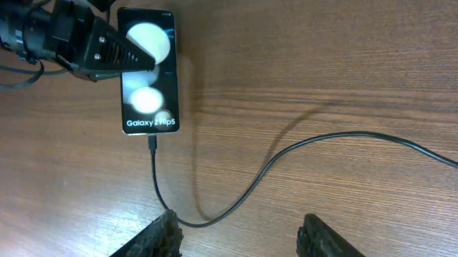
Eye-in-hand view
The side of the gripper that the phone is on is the left.
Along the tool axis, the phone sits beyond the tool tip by 25.1 cm.
